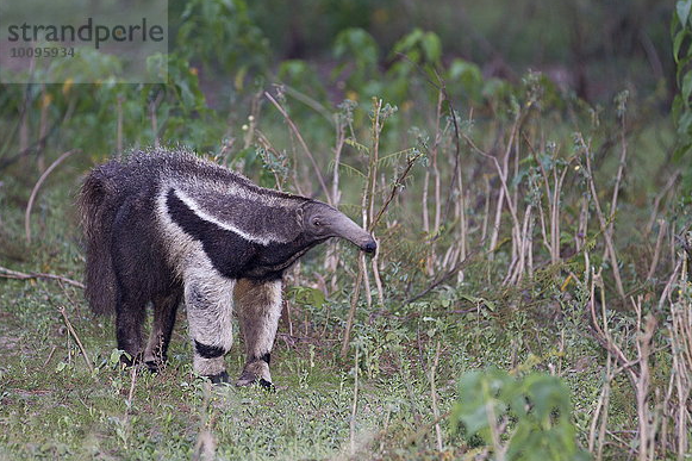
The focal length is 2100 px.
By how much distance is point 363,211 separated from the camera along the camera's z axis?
40.0 feet

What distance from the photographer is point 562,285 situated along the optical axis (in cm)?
1245

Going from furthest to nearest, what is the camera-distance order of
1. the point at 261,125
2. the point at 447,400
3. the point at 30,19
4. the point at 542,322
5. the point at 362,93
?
the point at 30,19 > the point at 261,125 > the point at 362,93 > the point at 542,322 > the point at 447,400

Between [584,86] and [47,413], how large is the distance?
53.9 feet

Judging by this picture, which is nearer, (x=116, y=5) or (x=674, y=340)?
(x=674, y=340)

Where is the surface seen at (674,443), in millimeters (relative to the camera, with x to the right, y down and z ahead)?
(1423, 923, 9093)

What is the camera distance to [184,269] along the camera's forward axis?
36.5ft

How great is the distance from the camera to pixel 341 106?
13017 mm

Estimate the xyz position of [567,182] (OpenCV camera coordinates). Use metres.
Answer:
(1.66, -0.36, 15.77)

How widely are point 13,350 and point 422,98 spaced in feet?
37.2

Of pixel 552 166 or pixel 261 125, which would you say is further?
pixel 261 125

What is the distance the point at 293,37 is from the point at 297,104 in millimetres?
8572

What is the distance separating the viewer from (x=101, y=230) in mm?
12148

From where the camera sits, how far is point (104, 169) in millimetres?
12141

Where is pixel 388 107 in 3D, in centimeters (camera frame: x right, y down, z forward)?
(23, -66, 1125)

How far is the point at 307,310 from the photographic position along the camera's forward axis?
13.1m

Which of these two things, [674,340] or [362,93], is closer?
[674,340]

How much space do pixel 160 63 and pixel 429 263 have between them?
252cm

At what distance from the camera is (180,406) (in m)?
10.5

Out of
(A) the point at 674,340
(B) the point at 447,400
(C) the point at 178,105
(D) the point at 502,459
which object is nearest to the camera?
(D) the point at 502,459

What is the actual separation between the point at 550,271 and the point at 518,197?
11.6ft

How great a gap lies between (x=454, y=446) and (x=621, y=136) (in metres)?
6.48

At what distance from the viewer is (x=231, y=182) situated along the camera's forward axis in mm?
11360
